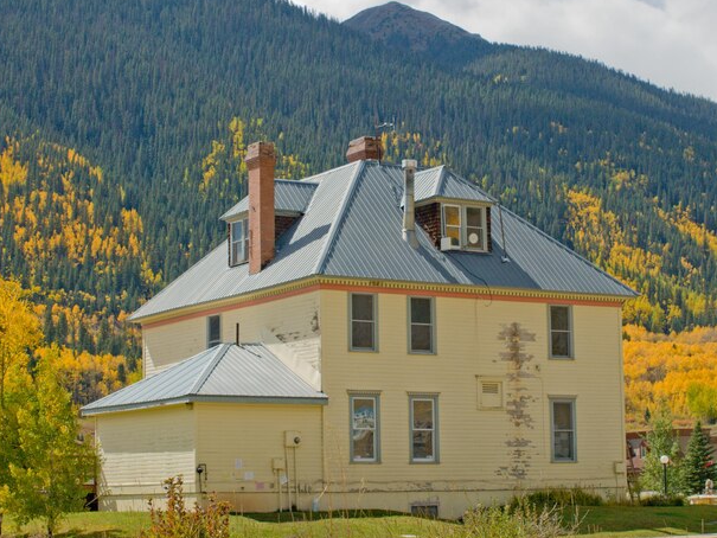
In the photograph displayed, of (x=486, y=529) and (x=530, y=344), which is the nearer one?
(x=486, y=529)

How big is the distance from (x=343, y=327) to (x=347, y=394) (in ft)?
6.32

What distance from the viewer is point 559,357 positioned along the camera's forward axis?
153 feet

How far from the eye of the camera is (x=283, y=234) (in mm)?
46537

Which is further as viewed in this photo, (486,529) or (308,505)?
(308,505)

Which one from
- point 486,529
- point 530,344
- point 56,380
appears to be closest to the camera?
point 486,529

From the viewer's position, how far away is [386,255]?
43.9 metres

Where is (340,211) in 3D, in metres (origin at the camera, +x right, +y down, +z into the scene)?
(-0.55, -1.78, 45.10)

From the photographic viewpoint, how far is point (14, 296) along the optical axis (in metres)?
51.6

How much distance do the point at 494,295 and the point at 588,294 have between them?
3698 millimetres

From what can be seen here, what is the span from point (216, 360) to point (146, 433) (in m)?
2.89

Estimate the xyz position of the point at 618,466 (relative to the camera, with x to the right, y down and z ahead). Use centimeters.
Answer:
(841, 640, 4716)

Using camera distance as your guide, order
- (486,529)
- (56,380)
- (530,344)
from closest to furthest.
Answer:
(486,529)
(56,380)
(530,344)

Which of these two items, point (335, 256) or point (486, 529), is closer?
point (486, 529)

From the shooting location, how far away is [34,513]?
36464 mm

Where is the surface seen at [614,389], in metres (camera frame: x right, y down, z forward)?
(8.39, 3.94, 47.70)

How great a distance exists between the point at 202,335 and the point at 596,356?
12.9 m

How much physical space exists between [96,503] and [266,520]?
9118 millimetres

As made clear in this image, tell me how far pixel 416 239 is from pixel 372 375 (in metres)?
4.88

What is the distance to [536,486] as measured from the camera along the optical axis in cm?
4529

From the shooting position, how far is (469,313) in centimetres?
4474

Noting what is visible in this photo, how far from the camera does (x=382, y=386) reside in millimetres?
42772

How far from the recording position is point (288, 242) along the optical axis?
150 feet
